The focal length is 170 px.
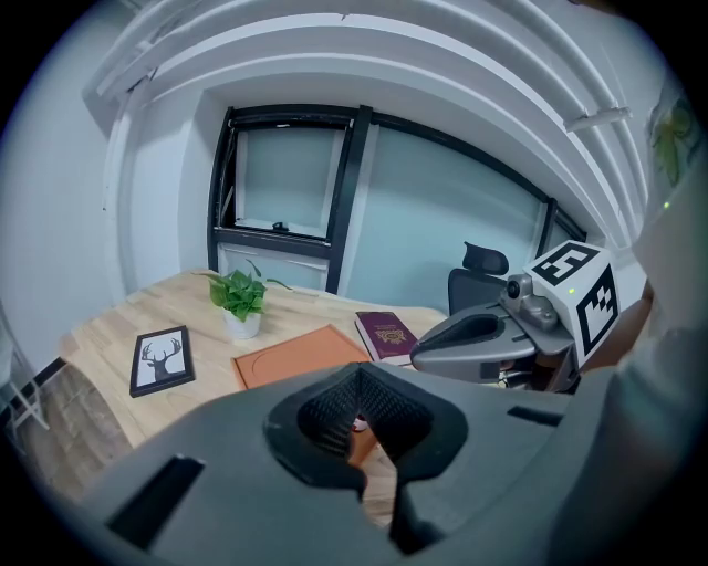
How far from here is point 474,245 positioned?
2.658ft

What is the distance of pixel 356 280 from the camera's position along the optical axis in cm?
115.9

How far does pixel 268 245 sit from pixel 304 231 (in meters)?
0.284

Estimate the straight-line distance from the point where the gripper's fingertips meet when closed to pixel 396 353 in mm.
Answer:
347

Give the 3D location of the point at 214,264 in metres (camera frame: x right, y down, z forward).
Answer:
(-1.053, -0.131, 1.027)

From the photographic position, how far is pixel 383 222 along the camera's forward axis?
1.028 m

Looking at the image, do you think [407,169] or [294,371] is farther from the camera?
[407,169]

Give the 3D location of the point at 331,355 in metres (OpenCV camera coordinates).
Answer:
(-0.051, 0.156, 0.337)

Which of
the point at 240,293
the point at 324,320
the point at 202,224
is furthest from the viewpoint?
the point at 202,224

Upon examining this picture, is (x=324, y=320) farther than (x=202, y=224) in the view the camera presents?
No

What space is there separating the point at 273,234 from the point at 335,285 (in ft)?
1.728

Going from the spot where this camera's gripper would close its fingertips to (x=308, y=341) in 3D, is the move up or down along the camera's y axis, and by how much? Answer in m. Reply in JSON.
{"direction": "down", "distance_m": 0.081}

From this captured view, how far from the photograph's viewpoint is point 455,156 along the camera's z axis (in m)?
0.865

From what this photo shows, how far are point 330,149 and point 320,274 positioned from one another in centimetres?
84.6

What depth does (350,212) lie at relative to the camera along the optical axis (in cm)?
92.7

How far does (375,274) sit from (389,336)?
700 mm

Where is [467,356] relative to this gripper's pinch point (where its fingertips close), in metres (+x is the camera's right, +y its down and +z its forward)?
(0.082, 0.006, 0.003)

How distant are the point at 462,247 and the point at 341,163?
0.992 meters

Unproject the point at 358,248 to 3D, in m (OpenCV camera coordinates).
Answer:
(0.024, -0.225, 1.085)

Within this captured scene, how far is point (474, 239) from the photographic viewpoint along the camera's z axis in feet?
3.466

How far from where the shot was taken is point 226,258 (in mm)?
1085

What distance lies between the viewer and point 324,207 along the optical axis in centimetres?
108.5

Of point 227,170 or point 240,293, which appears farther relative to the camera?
point 227,170

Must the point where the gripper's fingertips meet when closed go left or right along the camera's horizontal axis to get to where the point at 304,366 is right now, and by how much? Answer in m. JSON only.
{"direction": "left", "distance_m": 0.105}

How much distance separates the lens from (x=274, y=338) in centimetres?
43.4

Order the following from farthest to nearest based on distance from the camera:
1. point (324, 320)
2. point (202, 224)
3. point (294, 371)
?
point (202, 224) → point (324, 320) → point (294, 371)

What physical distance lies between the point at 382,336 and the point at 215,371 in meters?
0.437
